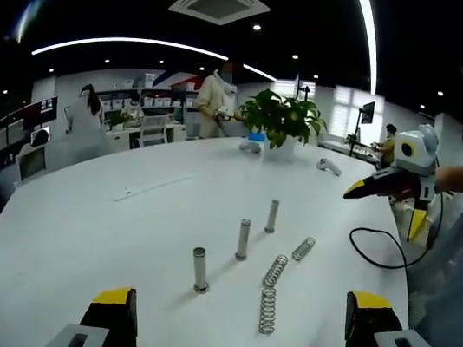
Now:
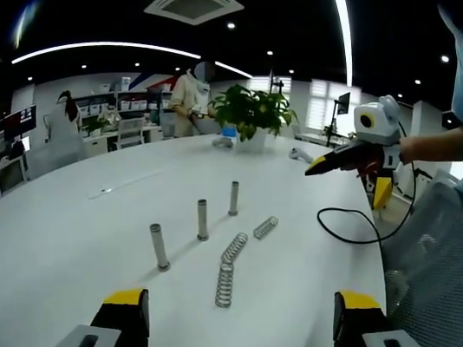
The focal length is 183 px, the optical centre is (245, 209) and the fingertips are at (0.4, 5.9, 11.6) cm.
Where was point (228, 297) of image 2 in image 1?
[271, 323]
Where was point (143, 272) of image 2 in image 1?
[179, 293]
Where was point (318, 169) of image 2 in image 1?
[356, 193]
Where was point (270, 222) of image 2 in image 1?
[308, 243]
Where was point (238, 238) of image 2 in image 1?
[279, 260]
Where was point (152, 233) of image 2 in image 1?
[194, 257]
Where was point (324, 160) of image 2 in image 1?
[363, 185]
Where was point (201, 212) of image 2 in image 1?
[243, 232]
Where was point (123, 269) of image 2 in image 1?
[156, 287]
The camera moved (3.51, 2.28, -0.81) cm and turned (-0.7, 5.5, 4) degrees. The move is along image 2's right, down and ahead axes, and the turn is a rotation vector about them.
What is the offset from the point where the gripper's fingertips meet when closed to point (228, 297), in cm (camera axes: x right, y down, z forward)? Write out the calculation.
Match in image 1: (271, 323)
Lens distortion: too large to triangulate
Estimated depth: about 16.9 cm
Right of the camera: about -1.6 cm
Down from the camera: about 8.8 cm
Offset = (right, down, depth) - fingertips = (-1.6, 8.8, 16.9) - (0.4, 5.9, 11.6) = (-2.0, 2.9, 5.3) cm
Between the fingers? no
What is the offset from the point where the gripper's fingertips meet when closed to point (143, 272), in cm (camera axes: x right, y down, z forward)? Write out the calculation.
Match in image 1: (179, 293)
Lens distortion: large, but it mostly cancels out here
Without the rotation = (179, 293) rotated by (0.7, -5.5, -4) degrees = (165, 299)
Parallax in y = 299 - 272 = 27 px
Pixels from centre = 299 - 209 = 90 px
Depth = (focal length * move down - pixels from centre * move ahead) / parallax = (183 * 2.28 - 90 * (-0.81)) / 27 = (417.24 - (-72.9)) / 27 = 490.14 / 27 = 18.2 cm
Right of the camera: about -11.9 cm
Down from the camera: about 7.3 cm
Offset = (right, down, depth) - fingertips = (-11.9, 7.3, 18.2) - (0.4, 5.9, 11.6) = (-12.3, 1.4, 6.6) cm
Between the fingers? no
